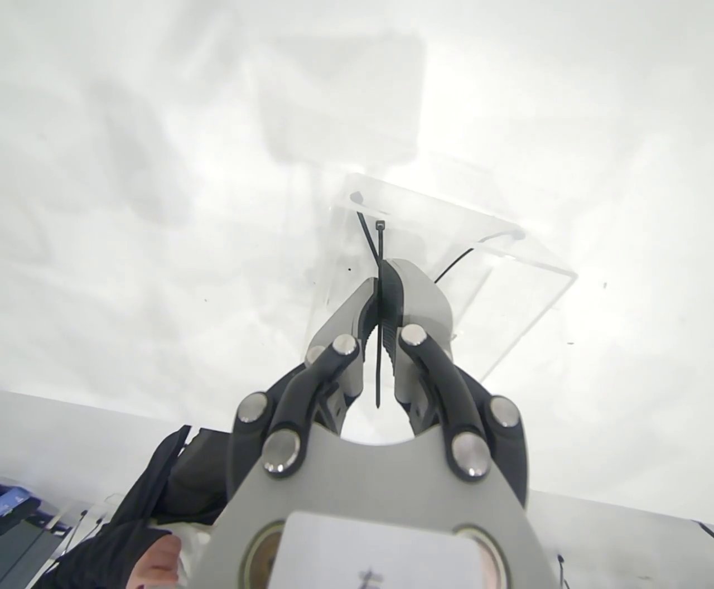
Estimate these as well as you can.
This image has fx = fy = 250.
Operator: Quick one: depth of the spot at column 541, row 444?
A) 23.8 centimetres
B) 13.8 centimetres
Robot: A
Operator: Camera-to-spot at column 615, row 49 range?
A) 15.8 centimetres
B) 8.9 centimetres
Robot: B
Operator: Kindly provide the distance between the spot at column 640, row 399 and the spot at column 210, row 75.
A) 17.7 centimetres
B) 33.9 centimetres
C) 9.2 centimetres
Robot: B
